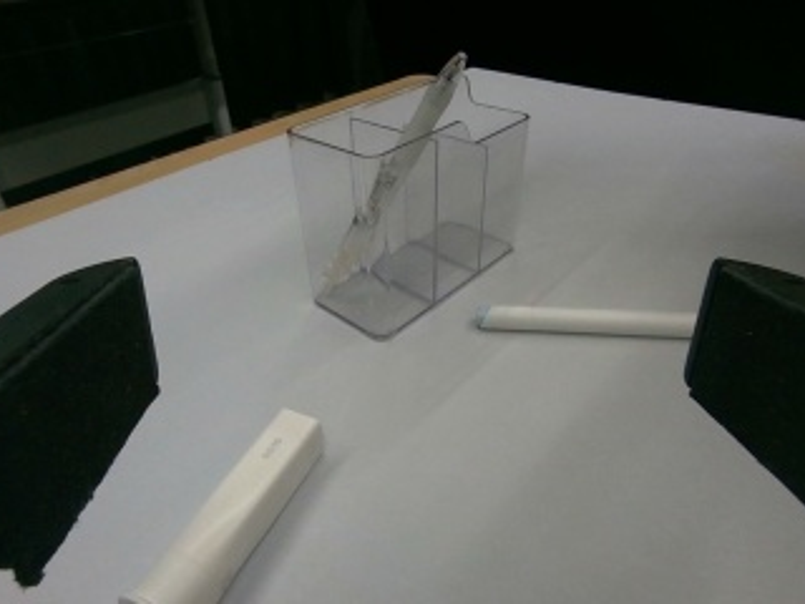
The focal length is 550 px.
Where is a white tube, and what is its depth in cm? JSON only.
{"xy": [189, 580], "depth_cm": 16.9}
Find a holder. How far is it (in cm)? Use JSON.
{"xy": [449, 222], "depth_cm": 28.6}
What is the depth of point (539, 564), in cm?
18.9
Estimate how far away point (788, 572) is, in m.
0.18
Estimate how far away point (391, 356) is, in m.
0.28
